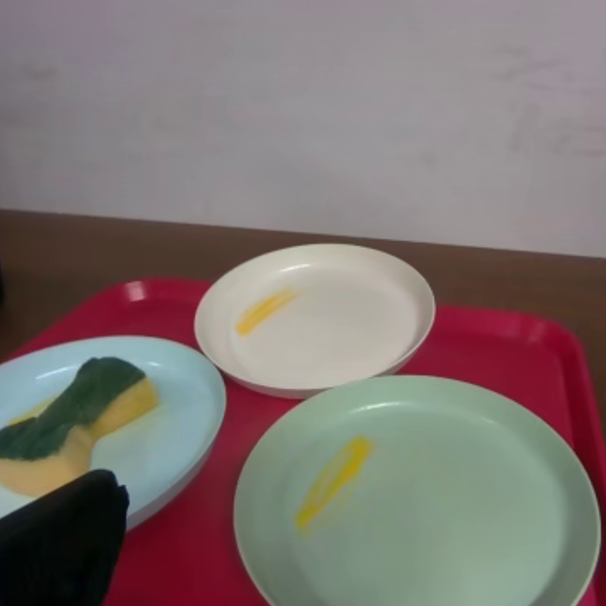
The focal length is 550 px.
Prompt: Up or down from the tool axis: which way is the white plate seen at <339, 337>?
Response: Down

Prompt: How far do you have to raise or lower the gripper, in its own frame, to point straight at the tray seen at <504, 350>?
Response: 14.4 cm down

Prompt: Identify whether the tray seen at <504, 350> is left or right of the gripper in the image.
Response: Right

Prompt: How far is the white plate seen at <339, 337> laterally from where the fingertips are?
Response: 3.5 cm left

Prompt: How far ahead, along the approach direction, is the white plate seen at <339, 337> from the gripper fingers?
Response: About 31.4 cm

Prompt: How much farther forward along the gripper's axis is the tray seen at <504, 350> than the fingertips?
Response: About 30.6 cm

